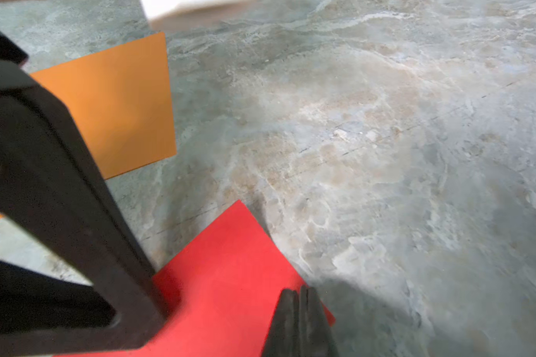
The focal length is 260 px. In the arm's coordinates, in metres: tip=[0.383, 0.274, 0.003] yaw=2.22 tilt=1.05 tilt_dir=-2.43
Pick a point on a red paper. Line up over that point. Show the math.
Red paper: at (222, 283)
Where the gripper would land: (296, 309)
Offset right in the image: about -0.030 m
Offset up in the image: about 0.009 m
Image right, in the arm's axes = (cos(yaw), sin(yaw)) = (cos(2.22), sin(2.22)) = (-0.605, 0.797)
Image up, in the arm's axes = (-sin(yaw), cos(yaw)) = (-0.797, -0.605)
Move = offset right * image right + offset up * image up = -0.030 * (-0.605, 0.797) + 0.009 * (-0.797, -0.605) = (0.011, -0.029) m
New position = tip + move = (0.383, 0.274) + (0.011, -0.029) = (0.394, 0.245) m
Length of the move = sqrt(0.011^2 + (-0.029)^2) = 0.031 m
Lined up already (within 0.02 m)? 0.031 >= 0.02, so no
